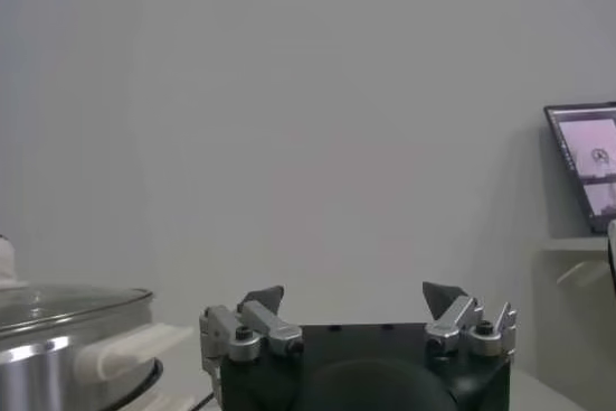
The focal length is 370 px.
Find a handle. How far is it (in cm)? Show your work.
Position in the image: (116, 354)
Endpoints: (74, 370), (192, 330)
Size in the image = sqrt((192 - 74)^2 + (370 - 330)^2) = 125 px
Physical size: about 9.1 cm
Depth = focal length * physical size / size in the image = 370 * 9.1 / 125 = 26.9 cm
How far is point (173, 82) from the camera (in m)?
0.626
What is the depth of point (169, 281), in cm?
62.2
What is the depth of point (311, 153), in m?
0.644
